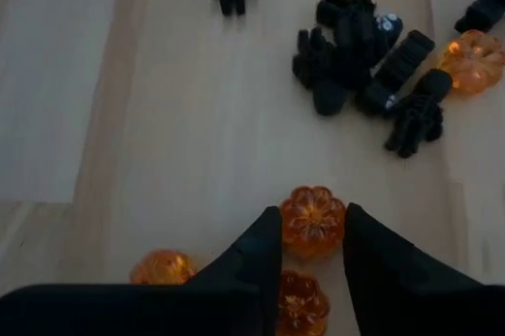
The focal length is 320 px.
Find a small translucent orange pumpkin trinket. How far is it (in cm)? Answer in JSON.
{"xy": [474, 59], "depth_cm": 11.7}
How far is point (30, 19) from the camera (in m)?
0.13
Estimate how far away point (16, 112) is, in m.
0.12
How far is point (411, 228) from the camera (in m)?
0.11
